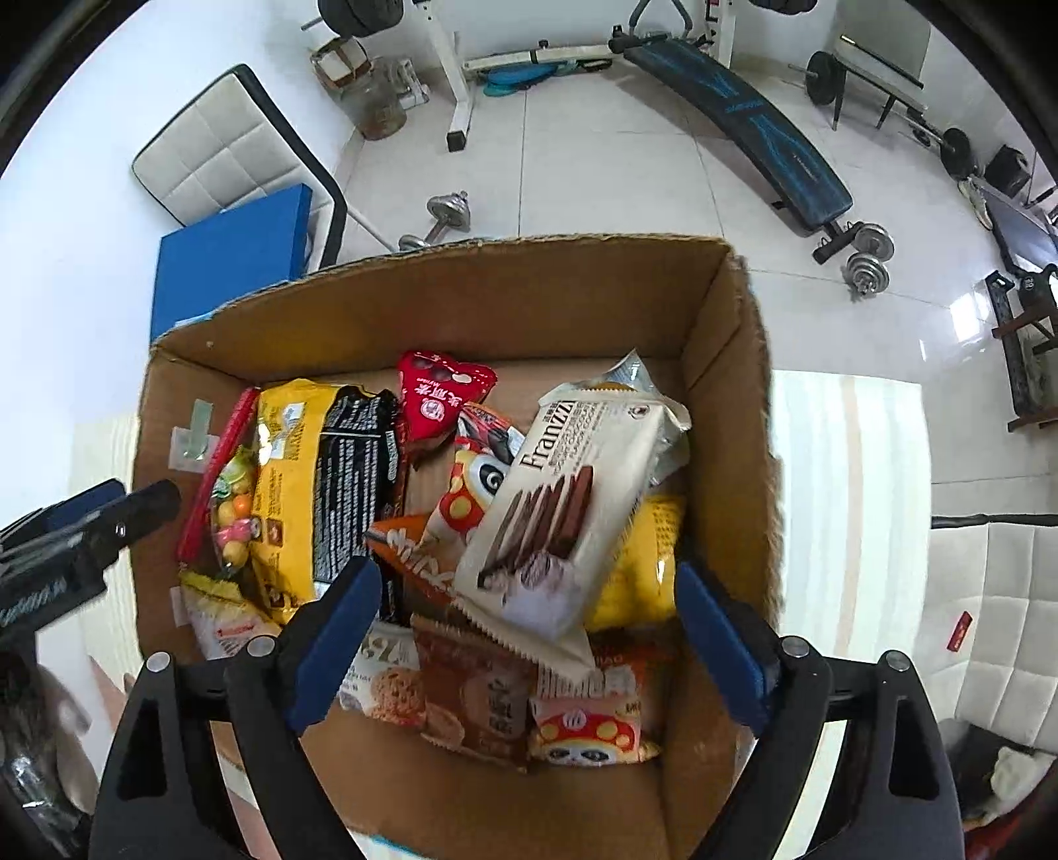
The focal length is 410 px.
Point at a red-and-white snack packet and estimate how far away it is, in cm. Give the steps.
Position in the image: (438, 384)
Endpoints: (402, 405), (486, 394)
Apparent span = √((486 - 402)² + (405 - 394)²) = 85 px
Physical span ≈ 4.4 cm
Depth = focal length × physical span / apparent span = 410 × 4.4 / 85 = 21.2 cm
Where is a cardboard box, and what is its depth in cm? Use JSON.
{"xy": [549, 311], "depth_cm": 17.0}
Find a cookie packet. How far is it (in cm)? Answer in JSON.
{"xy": [383, 688], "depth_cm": 18.5}
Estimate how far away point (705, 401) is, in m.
0.171
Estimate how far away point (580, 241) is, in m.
0.122
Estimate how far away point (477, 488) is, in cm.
17.6
